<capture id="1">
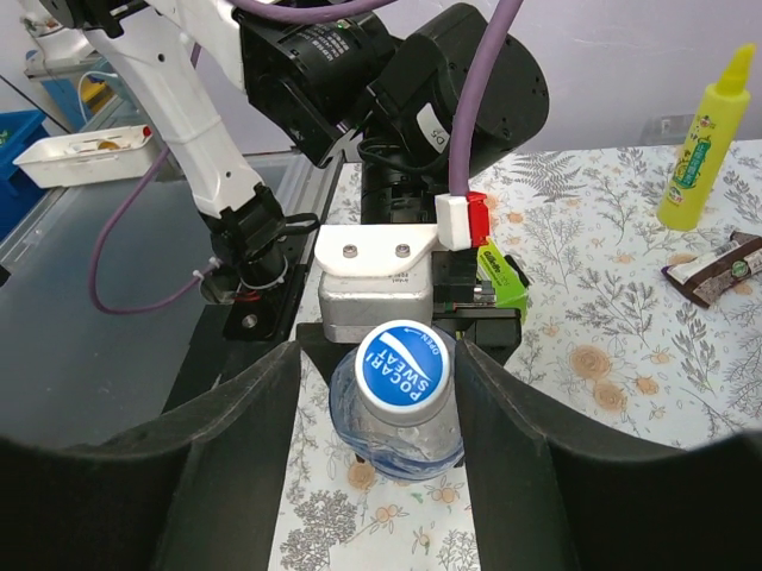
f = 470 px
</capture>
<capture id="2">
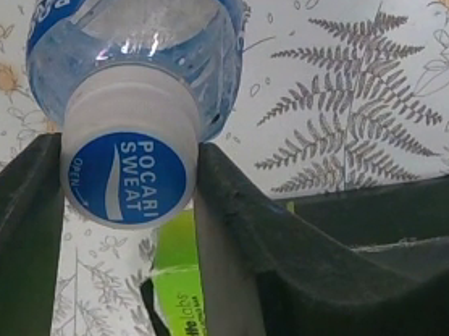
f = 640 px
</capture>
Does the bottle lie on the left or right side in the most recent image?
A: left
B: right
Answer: A
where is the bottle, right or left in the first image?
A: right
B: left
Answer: A
